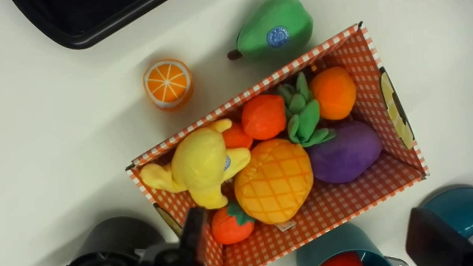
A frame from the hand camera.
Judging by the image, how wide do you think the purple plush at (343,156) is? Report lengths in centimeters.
About 5.0 cm across.

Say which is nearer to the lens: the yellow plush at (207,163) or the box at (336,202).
The yellow plush.

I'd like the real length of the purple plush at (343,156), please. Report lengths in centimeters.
It's about 8.2 cm long.

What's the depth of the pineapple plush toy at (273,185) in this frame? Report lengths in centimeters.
40.0 cm.

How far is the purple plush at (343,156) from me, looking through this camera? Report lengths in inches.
Roughly 16.1 in from the viewpoint.

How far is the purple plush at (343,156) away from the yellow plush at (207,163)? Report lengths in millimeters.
154 mm

